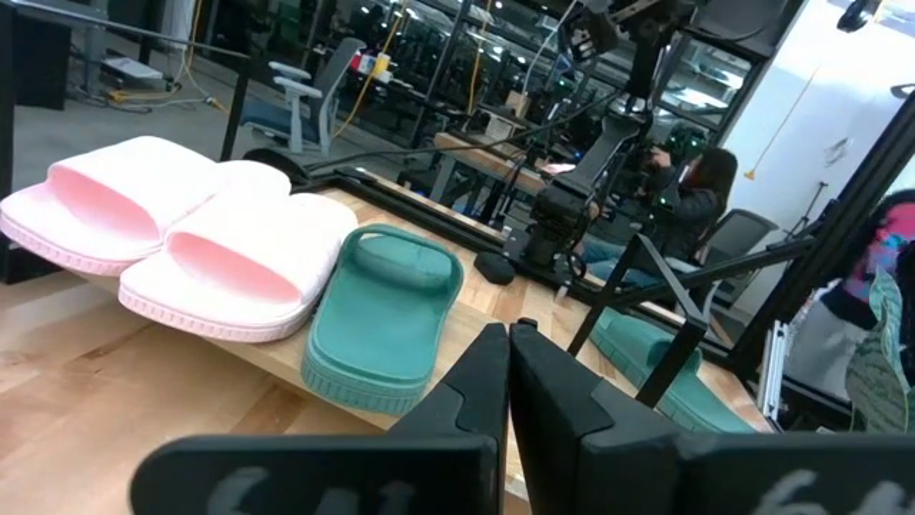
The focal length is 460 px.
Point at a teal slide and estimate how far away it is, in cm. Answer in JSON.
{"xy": [398, 276], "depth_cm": 35.3}
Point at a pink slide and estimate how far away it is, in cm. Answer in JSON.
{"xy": [230, 285], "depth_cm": 28.9}
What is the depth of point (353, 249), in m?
0.353
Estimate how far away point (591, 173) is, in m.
0.714
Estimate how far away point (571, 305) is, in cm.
73.2
